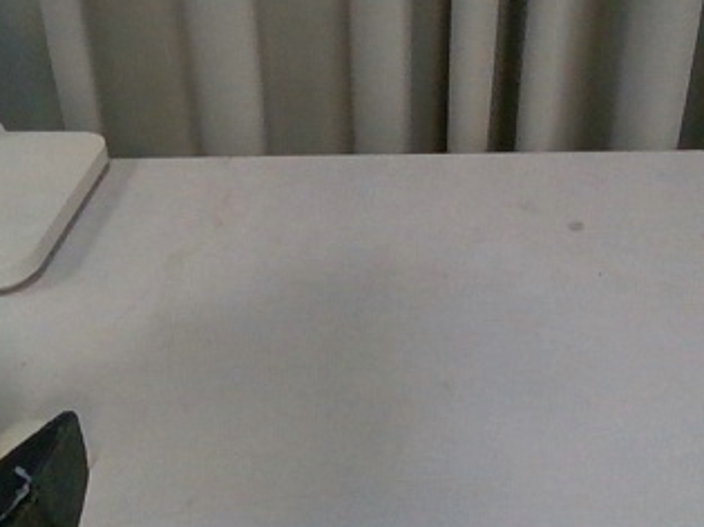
Q: Distance of the lamp stand near x=3, y=213 from the lens? Measure in centimeters. Roughly is fine. Number only.
A: 47
Q: Distance of pixel x=474, y=365 from the lens? Measure in centimeters. Roughly is fine. Number only.
A: 39
Q: Distance of pixel x=45, y=206 from the lens? Measure in centimeters. Roughly is fine. Number only.
A: 47
Q: Distance of pixel x=314, y=99 from the lens? Measure in centimeters. Roughly is fine. Number only.
A: 62
Q: Distance of pixel x=204, y=7 from the lens? Measure in centimeters. Roughly is fine. Number only.
A: 56
Q: Distance of pixel x=524, y=197 from the lens? Measure in centimeters. Roughly is fine. Number only.
A: 51
Q: Which has the larger distance to the camera, pixel x=687, y=68 or pixel x=155, y=369?
A: pixel x=687, y=68
Q: How far is pixel x=45, y=206 away from the lamp stand near x=3, y=213? Measure in centimeters. Roughly is fine. Number only.
A: 2
